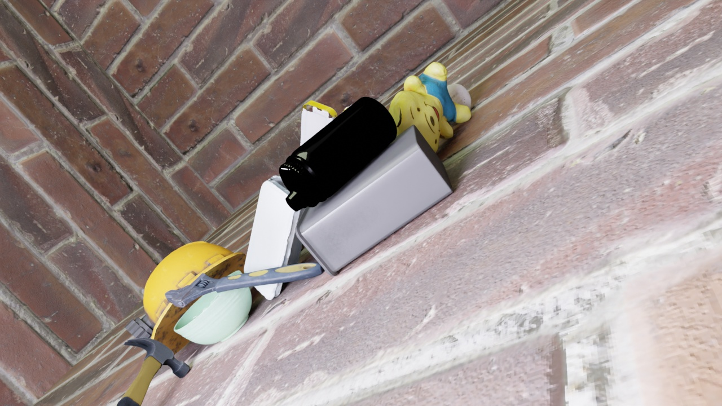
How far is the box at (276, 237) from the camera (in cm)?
93.4
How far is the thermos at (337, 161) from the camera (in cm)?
78.1
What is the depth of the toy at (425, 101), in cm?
96.5
